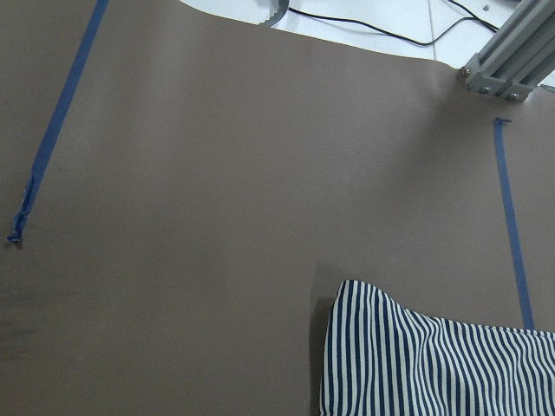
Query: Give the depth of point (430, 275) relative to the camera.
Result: 12.9 inches
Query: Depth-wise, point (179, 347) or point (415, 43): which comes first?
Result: point (179, 347)
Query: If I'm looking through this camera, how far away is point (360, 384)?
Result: 10.8 inches
